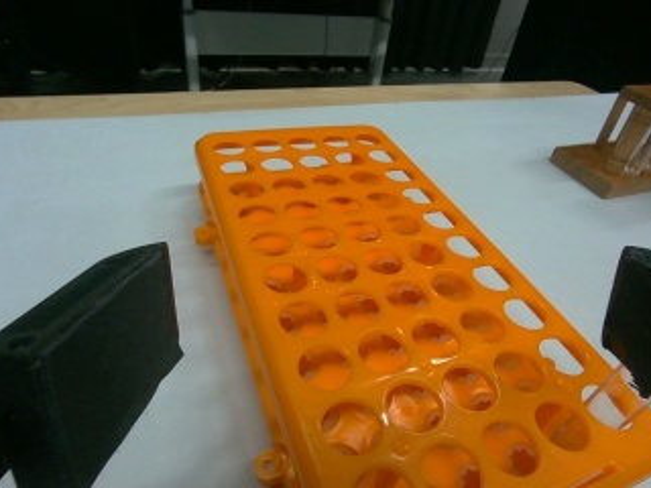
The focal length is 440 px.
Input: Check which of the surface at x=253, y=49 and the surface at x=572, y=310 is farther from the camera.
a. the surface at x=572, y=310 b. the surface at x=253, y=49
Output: b
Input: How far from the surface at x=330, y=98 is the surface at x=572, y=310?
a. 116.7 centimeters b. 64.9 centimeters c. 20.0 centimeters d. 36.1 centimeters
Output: d
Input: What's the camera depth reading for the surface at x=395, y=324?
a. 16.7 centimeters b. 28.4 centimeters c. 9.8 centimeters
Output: a
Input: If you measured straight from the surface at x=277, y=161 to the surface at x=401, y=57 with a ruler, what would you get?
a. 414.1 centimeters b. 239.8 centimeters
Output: b
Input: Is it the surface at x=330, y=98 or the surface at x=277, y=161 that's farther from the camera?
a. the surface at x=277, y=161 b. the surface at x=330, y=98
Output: b
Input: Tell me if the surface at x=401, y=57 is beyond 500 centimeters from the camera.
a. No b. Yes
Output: a
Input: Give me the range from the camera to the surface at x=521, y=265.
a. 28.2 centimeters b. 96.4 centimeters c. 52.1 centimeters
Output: a
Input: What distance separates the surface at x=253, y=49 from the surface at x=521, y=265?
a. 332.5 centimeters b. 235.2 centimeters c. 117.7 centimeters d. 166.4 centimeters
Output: d
